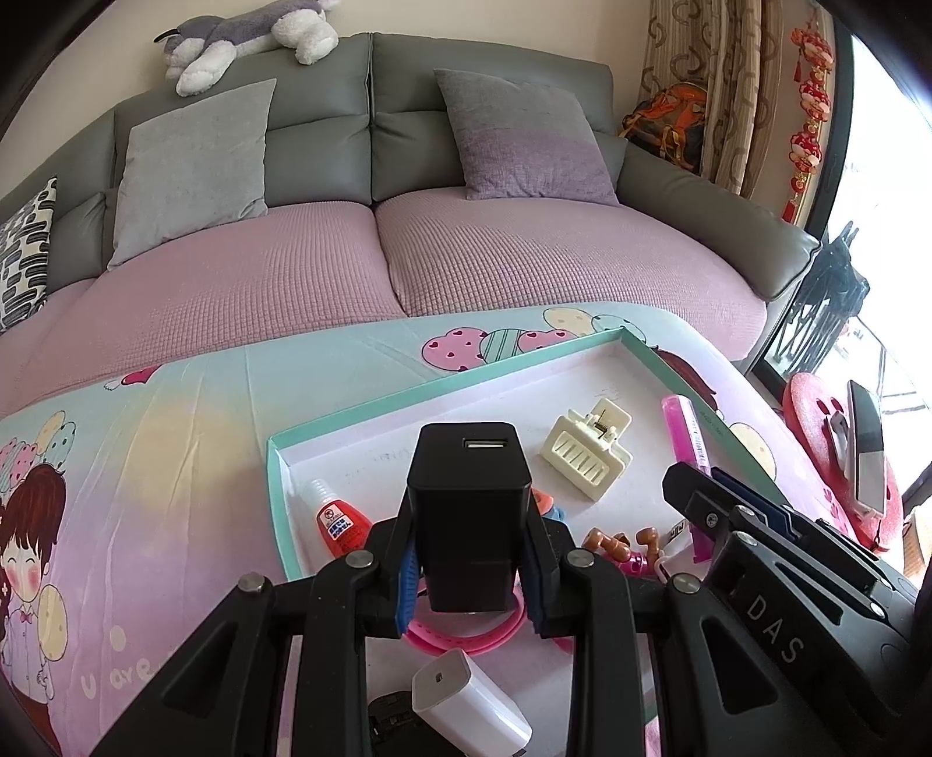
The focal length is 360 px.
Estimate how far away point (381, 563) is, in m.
0.077
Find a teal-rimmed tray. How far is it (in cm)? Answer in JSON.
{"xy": [442, 382], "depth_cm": 23.1}
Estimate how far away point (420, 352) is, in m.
0.293
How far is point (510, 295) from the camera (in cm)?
42.1
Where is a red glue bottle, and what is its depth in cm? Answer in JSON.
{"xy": [338, 521], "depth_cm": 16.8}
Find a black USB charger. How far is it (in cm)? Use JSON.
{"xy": [469, 500], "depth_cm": 8.4}
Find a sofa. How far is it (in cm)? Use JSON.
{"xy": [407, 232], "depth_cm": 54.4}
